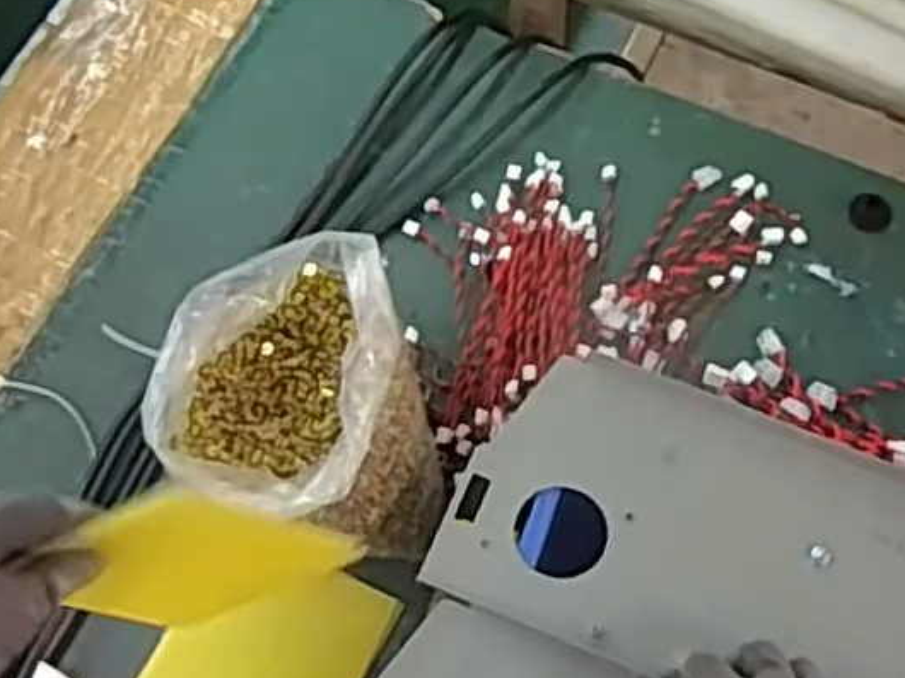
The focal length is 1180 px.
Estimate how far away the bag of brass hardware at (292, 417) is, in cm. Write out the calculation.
Opposite edges: (368, 235), (368, 555)
Real span ≈ 19.3 cm
Apparent span = 555 - 235 = 320 px
Depth = focal length * real span / apparent span = 1180 * 19.3 / 320 = 71.2 cm
